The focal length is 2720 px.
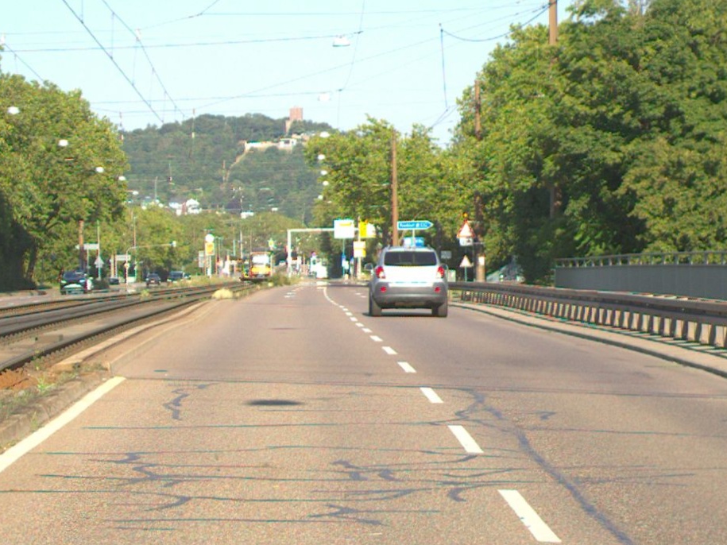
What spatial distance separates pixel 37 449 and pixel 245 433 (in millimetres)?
2460

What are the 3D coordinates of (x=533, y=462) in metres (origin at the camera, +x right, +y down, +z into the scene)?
(1.19, 1.33, 19.13)

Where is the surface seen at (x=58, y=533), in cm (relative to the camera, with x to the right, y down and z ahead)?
(-164, 139, 1459)

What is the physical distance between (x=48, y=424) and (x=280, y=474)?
437cm

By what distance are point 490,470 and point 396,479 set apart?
0.91 metres

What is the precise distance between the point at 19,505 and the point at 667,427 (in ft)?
26.3

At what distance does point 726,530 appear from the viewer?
14906mm

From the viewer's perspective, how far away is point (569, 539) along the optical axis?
1450 cm

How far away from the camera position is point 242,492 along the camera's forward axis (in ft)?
55.6

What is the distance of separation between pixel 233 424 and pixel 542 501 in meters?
6.97

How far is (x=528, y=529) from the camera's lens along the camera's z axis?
589 inches

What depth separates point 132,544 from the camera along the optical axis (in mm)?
14246

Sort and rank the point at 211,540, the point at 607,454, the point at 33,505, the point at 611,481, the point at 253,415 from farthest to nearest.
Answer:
the point at 253,415
the point at 607,454
the point at 611,481
the point at 33,505
the point at 211,540

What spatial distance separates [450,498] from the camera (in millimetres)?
16654

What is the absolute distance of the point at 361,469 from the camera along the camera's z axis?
18710 millimetres

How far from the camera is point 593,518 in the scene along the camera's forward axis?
51.1 ft

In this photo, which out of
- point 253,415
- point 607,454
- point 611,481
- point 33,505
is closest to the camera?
point 33,505

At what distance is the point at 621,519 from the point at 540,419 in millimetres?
8124

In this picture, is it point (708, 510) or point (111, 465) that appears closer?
point (708, 510)

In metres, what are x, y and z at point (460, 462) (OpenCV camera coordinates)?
(0.68, 1.32, 19.05)

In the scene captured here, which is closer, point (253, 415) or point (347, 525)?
point (347, 525)

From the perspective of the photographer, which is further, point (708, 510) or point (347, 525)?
point (708, 510)

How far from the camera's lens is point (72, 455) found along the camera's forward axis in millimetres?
19379
